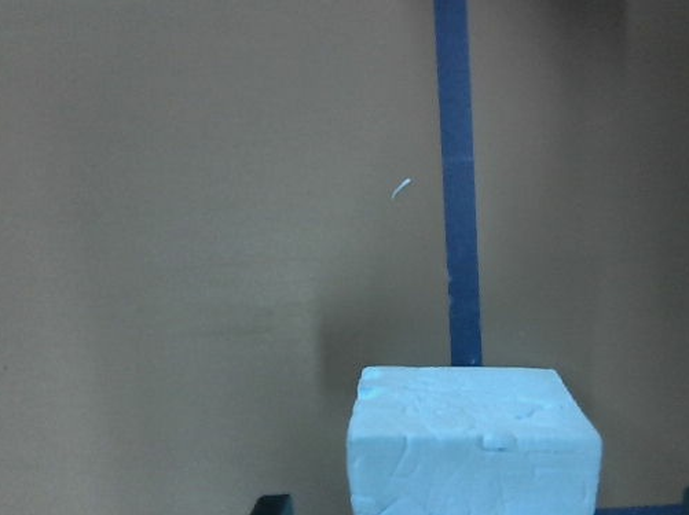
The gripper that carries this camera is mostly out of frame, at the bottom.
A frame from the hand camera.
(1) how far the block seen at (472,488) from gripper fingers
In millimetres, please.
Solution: 17 mm
